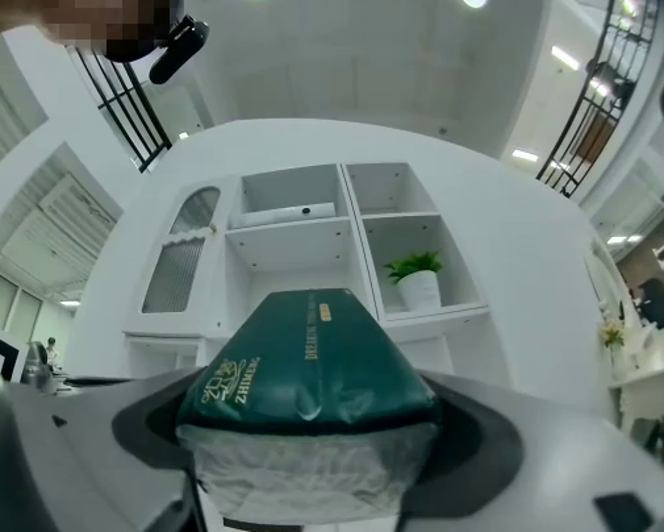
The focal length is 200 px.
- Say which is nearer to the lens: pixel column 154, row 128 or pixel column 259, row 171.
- Pixel column 259, row 171.
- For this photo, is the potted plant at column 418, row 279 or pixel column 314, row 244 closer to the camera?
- The potted plant at column 418, row 279.
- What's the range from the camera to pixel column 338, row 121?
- 1678 millimetres.
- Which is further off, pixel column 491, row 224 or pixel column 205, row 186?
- Pixel column 491, row 224.
